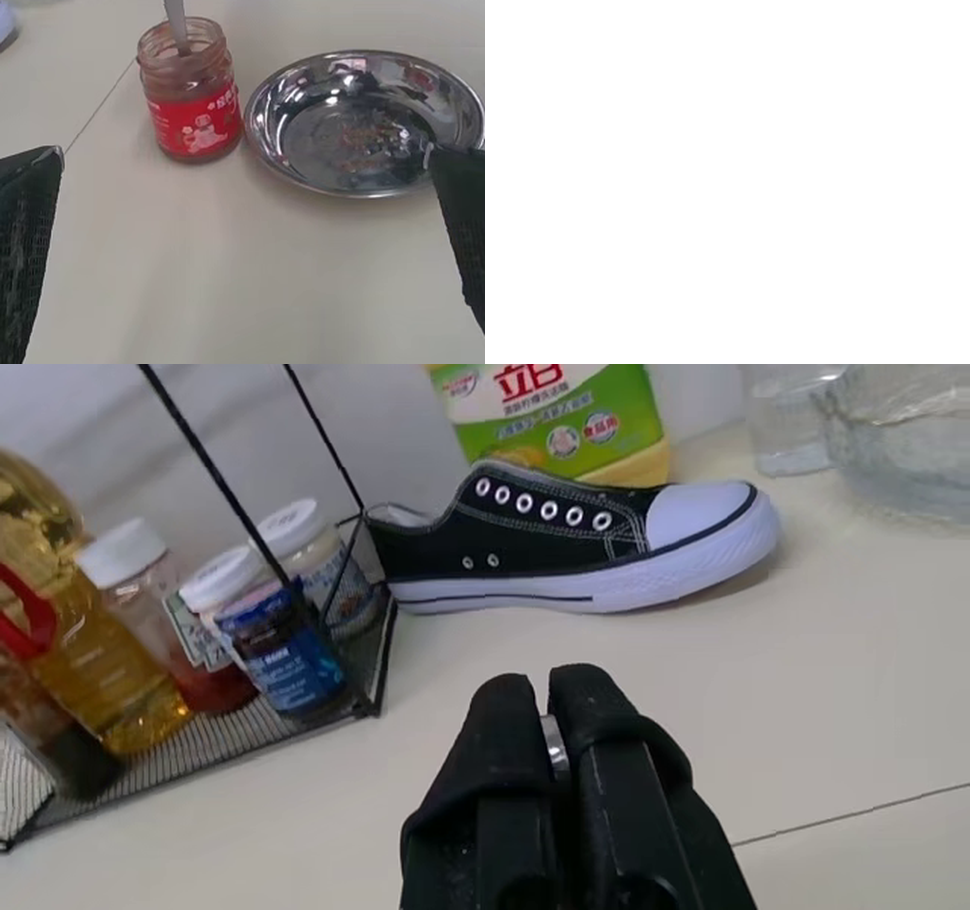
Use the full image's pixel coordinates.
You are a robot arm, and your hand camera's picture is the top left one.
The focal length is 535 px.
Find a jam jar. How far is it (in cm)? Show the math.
Position in the image: (190, 89)
Opposite edges: (179, 42), (207, 161)
Apparent size = √((207 - 179)² + (161 - 42)²) = 122 px
Physical size ≈ 8.1 cm
Depth = focal length × physical size / apparent size = 535 × 8.1 / 122 = 35.5 cm
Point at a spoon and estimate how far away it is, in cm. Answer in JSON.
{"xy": [174, 12], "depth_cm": 32.2}
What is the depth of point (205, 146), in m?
0.349
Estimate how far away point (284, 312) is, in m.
0.262
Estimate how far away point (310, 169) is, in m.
0.323
